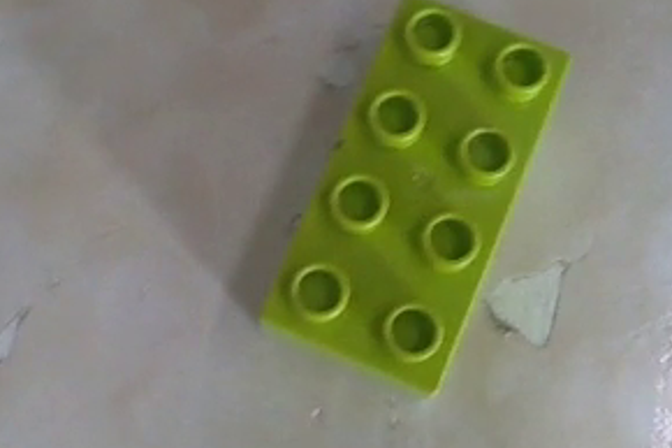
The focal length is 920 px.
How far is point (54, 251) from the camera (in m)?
0.172
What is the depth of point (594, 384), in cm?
16.3
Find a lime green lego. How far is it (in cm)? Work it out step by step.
Pixel: (420, 191)
Endpoints: (347, 359), (488, 23)
Size in pixels = sqrt((488 - 347)^2 + (359 - 23)^2) = 364 px
True size: about 6.3 cm
Depth = focal length * true size / size in pixels = 920 * 6.3 / 364 = 15.9 cm
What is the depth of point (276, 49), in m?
0.179
